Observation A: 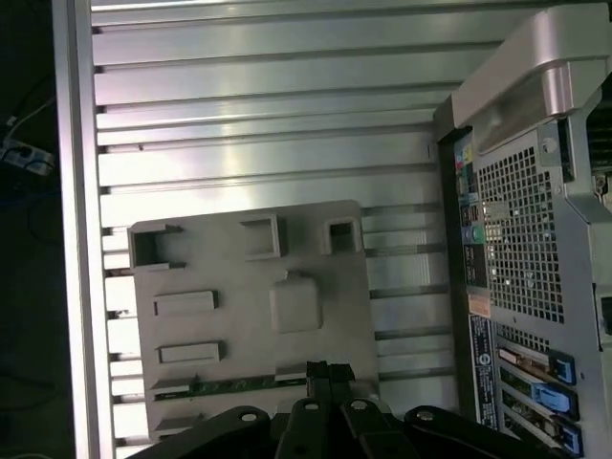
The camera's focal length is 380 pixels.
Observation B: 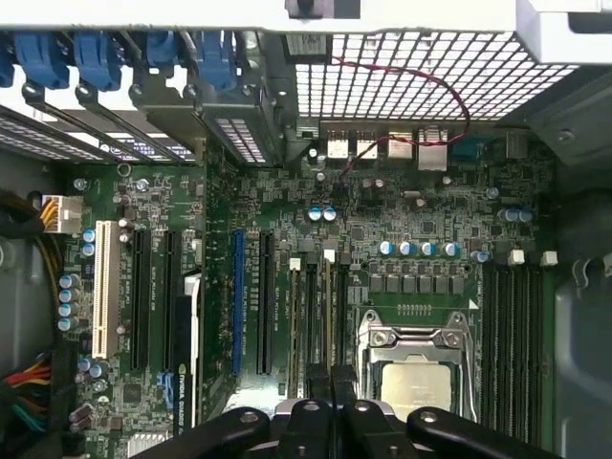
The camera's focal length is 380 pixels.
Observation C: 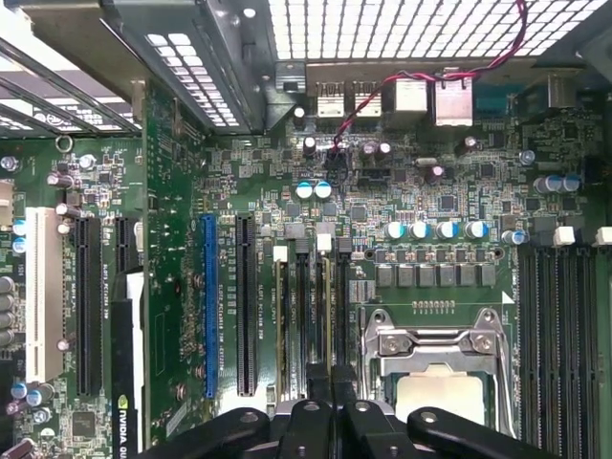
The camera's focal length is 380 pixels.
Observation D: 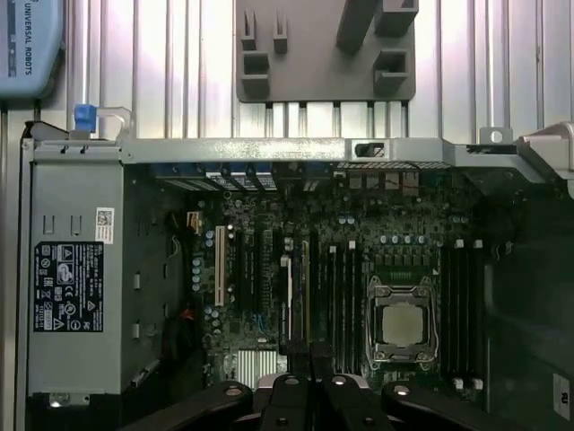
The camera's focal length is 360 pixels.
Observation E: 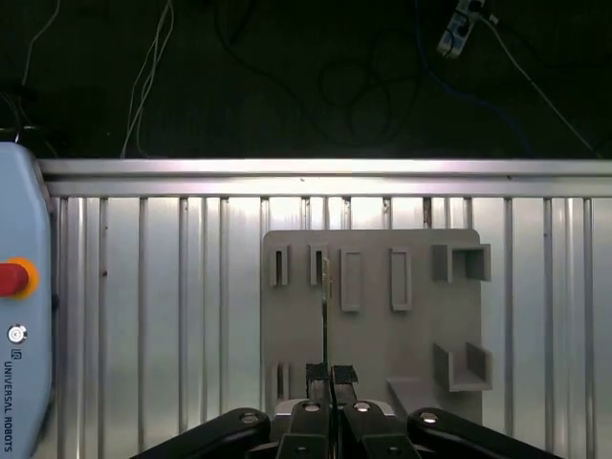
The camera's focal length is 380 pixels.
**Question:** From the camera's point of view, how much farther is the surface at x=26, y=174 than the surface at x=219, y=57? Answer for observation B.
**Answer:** 0.098 m

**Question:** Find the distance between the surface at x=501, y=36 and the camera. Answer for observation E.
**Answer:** 1.223 m

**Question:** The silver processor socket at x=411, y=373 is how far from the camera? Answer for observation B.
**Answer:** 0.236 m

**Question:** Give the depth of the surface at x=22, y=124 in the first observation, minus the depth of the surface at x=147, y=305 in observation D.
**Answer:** 0.901 m

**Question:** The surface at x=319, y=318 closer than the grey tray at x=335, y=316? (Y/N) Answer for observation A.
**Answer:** Y

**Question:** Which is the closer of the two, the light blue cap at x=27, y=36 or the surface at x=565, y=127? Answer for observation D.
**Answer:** The surface at x=565, y=127

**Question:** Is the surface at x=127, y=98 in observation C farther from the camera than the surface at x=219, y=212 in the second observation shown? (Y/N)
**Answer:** N

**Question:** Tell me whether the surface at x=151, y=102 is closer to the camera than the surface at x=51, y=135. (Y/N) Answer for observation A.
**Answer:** Y

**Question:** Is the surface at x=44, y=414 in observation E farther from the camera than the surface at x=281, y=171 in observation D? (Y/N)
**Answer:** Y

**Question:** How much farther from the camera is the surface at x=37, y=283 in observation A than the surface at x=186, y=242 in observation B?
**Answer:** 0.926 m

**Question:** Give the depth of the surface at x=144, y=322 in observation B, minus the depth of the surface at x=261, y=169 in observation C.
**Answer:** 0.046 m

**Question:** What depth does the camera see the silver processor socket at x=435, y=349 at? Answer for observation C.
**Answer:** 0.189 m

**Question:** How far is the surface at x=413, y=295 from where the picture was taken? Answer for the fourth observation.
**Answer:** 0.385 m

